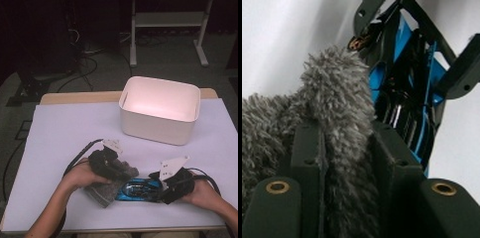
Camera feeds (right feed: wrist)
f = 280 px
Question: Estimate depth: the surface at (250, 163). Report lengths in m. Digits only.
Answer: 0.094

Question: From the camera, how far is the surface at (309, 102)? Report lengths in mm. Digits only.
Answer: 96

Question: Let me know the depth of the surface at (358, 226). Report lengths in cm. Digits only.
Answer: 7.9

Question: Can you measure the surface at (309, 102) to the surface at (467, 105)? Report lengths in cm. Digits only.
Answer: 15.9

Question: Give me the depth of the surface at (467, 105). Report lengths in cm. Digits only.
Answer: 22.3

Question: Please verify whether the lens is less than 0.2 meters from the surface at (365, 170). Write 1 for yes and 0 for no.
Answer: 1

